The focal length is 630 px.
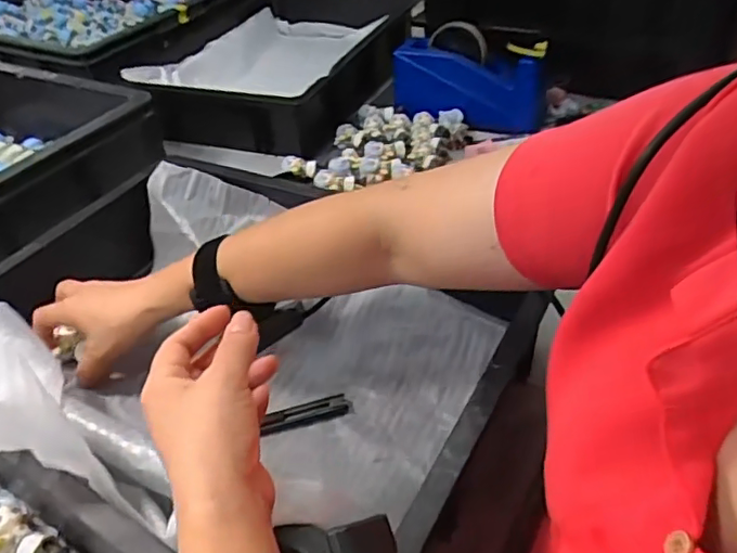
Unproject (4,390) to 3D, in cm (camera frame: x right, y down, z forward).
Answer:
(-20.1, 6.3, 34.5)

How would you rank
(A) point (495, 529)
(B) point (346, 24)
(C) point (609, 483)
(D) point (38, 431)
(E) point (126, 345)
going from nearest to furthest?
1. (C) point (609, 483)
2. (D) point (38, 431)
3. (A) point (495, 529)
4. (E) point (126, 345)
5. (B) point (346, 24)

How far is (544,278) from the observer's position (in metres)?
0.36

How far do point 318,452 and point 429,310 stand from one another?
14.5cm

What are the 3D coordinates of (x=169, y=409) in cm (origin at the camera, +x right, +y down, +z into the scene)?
(-10.1, 6.7, 31.6)

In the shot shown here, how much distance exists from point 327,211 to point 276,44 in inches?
25.32

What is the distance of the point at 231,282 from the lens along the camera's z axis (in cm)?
47.2

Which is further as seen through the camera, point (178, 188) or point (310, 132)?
point (310, 132)

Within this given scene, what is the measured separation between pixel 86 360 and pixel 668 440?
0.44 metres

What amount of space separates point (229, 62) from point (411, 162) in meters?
0.38

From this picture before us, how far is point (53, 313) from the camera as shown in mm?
527

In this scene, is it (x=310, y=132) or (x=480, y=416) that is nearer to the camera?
(x=480, y=416)

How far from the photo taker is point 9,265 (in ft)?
1.87

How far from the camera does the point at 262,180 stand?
632 mm

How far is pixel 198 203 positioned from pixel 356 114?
0.28 metres

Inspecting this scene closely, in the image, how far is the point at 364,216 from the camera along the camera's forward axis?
0.42 m

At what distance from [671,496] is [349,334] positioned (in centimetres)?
33.7

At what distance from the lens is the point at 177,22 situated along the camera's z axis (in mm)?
884

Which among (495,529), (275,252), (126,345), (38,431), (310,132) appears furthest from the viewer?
(310,132)

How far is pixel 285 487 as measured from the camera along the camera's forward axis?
35.0 cm

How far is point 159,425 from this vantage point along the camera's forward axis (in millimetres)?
315

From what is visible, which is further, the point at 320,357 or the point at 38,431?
the point at 320,357

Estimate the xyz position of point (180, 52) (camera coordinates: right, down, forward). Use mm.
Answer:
(-271, -322, 899)
